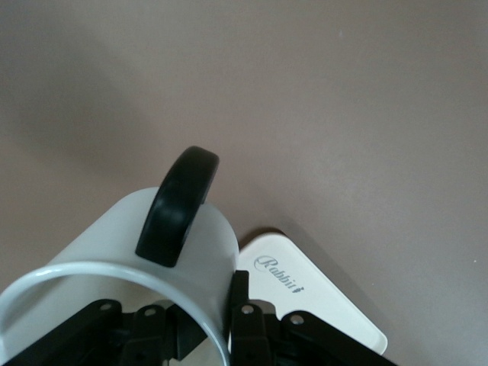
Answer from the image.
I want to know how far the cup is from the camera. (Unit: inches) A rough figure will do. 4
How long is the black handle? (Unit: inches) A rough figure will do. 2
